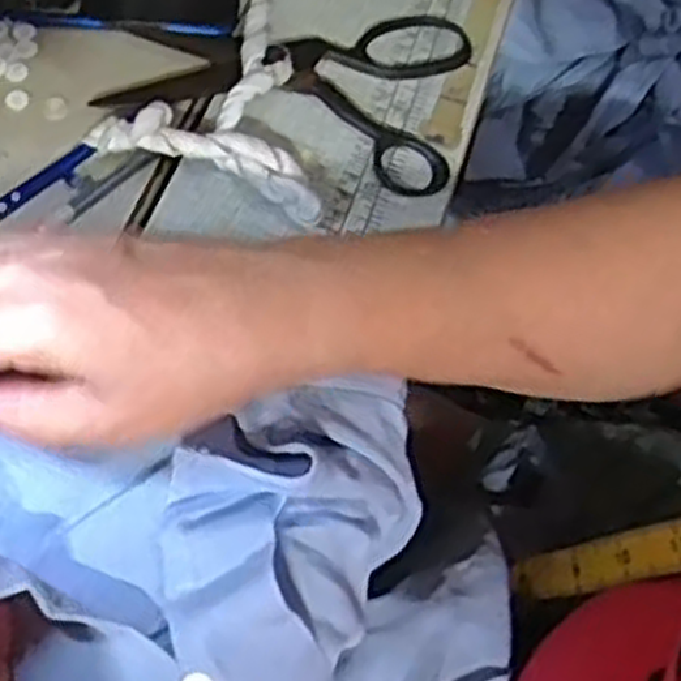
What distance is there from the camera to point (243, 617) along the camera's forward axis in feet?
1.095

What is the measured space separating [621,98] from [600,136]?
0.092 ft

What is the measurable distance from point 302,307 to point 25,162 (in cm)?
16.4

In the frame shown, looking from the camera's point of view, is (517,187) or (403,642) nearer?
(403,642)

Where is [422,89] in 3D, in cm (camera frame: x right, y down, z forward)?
(3.7, -11.5, 46.2)

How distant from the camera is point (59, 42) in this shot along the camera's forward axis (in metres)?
0.441

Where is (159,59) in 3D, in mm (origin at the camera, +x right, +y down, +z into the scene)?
(-81, -126, 444)

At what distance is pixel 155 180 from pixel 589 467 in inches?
11.07

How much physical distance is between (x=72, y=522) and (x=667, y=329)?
0.722 ft

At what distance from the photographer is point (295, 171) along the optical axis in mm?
416

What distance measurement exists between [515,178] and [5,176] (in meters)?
0.316

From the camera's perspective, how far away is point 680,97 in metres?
0.545

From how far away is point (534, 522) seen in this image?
0.516 metres

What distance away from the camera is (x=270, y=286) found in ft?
1.060

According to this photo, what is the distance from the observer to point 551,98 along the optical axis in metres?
0.591

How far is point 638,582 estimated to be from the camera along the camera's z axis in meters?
0.425

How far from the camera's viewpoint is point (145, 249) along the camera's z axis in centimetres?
32.3

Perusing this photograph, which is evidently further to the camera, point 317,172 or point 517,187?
point 517,187

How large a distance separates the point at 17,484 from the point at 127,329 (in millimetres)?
87

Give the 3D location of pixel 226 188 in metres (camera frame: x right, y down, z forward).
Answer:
(-0.048, -0.064, 0.424)
